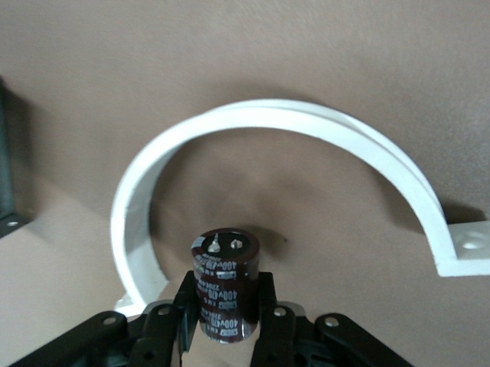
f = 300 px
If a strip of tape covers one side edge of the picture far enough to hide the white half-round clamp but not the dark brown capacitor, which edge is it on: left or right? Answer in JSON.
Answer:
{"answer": "right"}
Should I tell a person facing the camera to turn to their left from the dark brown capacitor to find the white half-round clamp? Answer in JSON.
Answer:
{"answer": "yes"}
